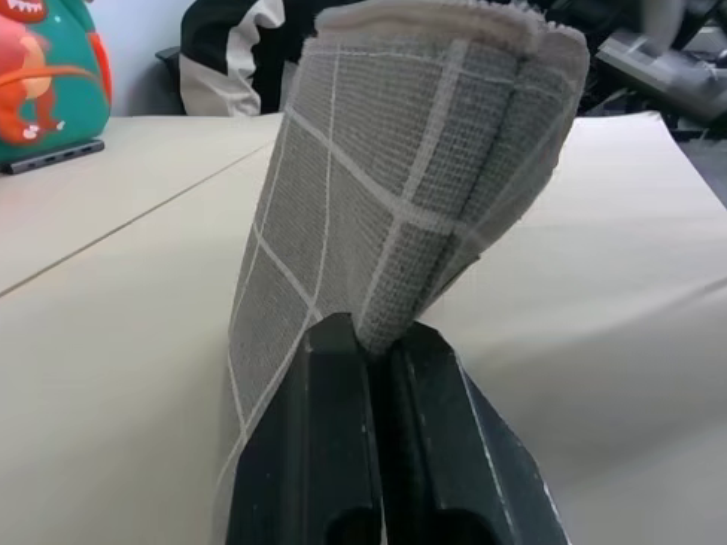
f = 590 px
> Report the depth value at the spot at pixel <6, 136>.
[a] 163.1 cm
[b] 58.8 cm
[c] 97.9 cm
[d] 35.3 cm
[b]
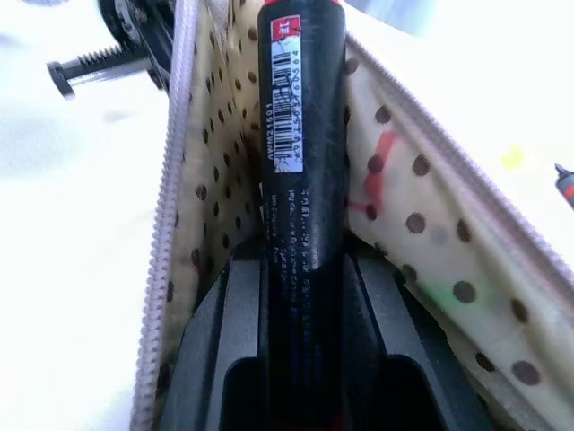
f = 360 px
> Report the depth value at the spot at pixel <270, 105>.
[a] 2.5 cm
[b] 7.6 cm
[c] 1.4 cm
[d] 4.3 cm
[b]
